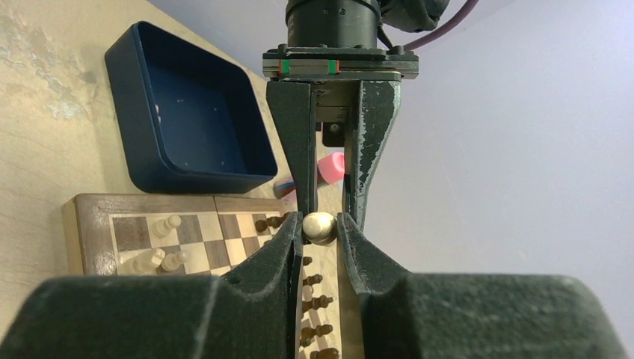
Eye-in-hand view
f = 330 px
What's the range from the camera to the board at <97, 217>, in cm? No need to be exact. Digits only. 27
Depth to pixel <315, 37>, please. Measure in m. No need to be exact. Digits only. 0.18
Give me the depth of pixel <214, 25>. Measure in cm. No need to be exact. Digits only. 55
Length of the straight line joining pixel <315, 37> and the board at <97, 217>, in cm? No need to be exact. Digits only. 23
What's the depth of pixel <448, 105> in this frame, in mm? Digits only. 707
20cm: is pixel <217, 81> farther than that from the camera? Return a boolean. True
